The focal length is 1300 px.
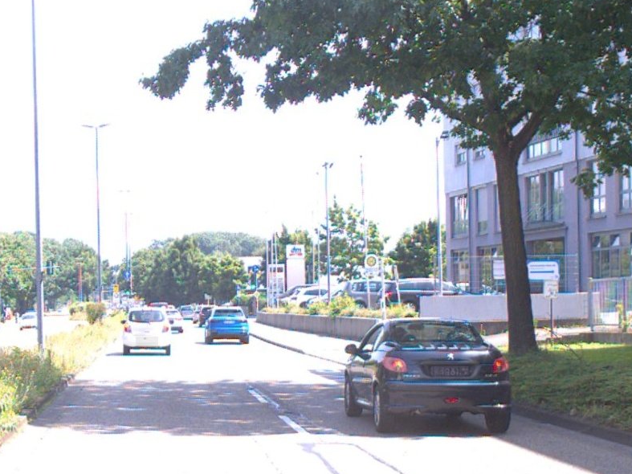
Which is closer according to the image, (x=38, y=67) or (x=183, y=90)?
(x=183, y=90)

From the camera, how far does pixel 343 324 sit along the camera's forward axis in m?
57.6

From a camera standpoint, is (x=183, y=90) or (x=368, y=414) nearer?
(x=368, y=414)

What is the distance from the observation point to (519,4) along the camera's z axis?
21020 millimetres

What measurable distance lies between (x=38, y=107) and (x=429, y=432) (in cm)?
1742

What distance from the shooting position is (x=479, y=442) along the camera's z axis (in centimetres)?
1495

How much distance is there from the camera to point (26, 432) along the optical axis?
15.4m

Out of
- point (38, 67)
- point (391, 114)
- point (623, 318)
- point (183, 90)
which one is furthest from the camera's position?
point (623, 318)

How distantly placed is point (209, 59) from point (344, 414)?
6.23m

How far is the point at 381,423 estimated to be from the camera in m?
17.3

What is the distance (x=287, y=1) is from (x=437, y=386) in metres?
6.24

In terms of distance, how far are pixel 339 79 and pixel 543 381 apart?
5.16 m

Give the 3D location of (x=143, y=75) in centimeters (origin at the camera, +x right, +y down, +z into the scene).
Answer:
(-274, -243, 2053)

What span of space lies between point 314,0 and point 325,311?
47.1m

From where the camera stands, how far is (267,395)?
22.6 metres

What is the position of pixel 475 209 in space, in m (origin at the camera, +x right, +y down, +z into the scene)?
(9.32, -1.52, 77.66)

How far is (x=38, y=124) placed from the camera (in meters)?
30.5

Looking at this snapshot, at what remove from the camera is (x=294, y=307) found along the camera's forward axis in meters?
78.6

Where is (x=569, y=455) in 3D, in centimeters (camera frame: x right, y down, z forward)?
(262, 217, 1373)

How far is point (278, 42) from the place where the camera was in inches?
739

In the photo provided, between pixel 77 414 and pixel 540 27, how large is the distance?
9.62m

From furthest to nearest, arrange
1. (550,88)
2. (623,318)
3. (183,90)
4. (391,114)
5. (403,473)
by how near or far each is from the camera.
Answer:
1. (623,318)
2. (391,114)
3. (183,90)
4. (550,88)
5. (403,473)

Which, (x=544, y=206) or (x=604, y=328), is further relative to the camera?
(x=544, y=206)
